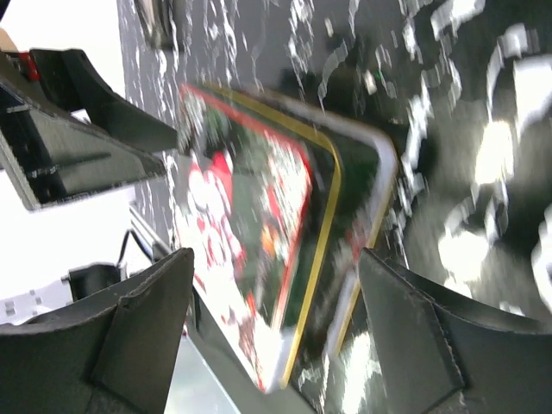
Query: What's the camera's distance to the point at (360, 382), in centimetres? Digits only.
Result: 23.4
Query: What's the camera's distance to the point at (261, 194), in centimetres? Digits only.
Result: 18.1
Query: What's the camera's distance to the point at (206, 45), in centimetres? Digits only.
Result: 34.2
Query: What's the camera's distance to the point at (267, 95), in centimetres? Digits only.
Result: 26.1
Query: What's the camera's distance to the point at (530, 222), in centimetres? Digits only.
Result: 13.5
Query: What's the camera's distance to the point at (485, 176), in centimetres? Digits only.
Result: 14.7
